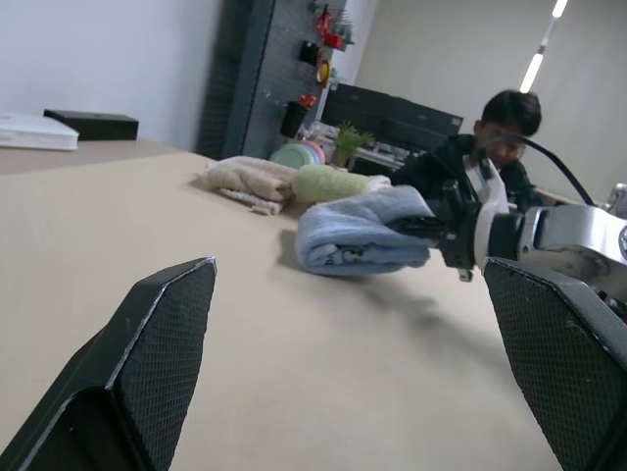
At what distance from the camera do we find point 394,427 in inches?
8.60

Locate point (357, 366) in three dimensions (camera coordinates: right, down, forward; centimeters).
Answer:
(2.9, 8.8, 26.3)

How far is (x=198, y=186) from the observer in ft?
1.884

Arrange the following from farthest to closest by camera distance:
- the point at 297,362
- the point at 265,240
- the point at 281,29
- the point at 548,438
the point at 281,29 → the point at 265,240 → the point at 297,362 → the point at 548,438

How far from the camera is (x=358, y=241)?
0.387 meters

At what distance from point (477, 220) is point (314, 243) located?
15.2 cm

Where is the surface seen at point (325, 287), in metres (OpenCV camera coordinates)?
(0.011, 0.049, 0.370)

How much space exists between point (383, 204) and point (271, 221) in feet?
0.557

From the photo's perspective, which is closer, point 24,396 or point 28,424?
point 28,424

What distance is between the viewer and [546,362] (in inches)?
2.94

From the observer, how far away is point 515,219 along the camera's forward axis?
32.9 cm

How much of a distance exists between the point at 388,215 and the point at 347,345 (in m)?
0.168

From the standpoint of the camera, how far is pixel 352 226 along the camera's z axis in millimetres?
394

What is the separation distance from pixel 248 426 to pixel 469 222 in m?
0.258

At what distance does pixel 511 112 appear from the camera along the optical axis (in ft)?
3.803

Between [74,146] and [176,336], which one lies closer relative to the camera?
[176,336]

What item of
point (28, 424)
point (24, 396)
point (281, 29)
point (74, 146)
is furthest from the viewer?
point (281, 29)

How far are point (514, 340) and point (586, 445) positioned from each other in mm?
25

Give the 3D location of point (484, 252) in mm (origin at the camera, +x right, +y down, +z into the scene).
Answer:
(149, 14, 336)

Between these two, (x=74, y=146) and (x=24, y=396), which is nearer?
(x=24, y=396)

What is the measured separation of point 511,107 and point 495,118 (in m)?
0.054

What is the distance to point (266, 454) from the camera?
175mm

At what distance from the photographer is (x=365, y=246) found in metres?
0.393
